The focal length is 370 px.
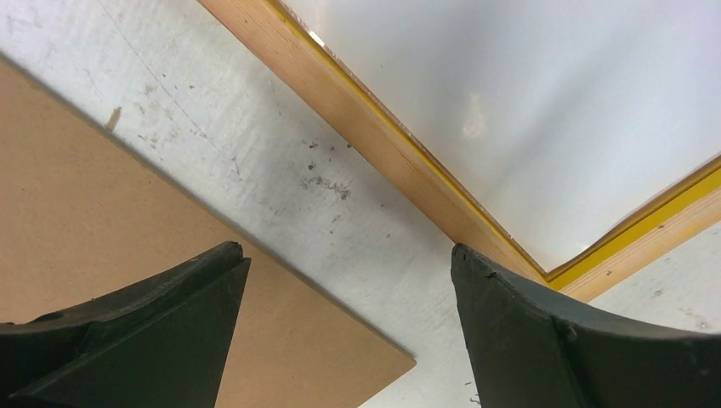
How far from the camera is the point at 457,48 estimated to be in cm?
13.7

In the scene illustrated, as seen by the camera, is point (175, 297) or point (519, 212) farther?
point (519, 212)

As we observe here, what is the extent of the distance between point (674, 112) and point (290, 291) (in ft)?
0.597

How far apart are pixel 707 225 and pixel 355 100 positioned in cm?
15.3

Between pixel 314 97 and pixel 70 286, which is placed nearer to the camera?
pixel 314 97

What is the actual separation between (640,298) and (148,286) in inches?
8.53

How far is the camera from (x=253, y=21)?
0.120 m

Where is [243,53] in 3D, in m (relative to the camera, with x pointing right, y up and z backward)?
(-0.044, 0.059, -0.139)

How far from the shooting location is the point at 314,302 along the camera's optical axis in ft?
0.610

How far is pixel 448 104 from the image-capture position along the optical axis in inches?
5.71

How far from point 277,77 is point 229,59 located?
0.019 meters

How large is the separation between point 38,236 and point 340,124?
0.158m

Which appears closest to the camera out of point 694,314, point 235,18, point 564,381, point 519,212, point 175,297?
point 564,381

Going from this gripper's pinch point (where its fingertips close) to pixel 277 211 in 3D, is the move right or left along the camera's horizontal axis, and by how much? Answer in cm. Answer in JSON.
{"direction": "left", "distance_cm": 3.2}

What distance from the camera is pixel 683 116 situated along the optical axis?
14.4 cm

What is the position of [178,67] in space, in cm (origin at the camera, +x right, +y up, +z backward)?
(-7.0, 5.5, -14.2)

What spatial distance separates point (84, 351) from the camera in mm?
64

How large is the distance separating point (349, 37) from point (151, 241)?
0.426 ft

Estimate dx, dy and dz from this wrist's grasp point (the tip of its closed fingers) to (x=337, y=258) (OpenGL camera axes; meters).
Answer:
(-0.005, -0.007, -0.029)

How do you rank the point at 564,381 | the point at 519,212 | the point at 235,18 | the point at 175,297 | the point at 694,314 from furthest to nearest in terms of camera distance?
the point at 694,314, the point at 519,212, the point at 235,18, the point at 175,297, the point at 564,381

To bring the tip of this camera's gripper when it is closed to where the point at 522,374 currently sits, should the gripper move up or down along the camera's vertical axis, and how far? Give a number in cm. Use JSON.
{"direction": "down", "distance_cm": 2.1}

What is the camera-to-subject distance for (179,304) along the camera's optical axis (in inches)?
3.78

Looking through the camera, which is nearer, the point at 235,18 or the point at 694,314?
the point at 235,18

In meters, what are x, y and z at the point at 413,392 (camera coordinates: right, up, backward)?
(0.032, -0.108, -0.215)

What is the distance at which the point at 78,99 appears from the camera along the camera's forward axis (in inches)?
5.84

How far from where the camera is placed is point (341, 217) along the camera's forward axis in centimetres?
16.8

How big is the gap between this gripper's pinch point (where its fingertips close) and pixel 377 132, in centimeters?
4.8
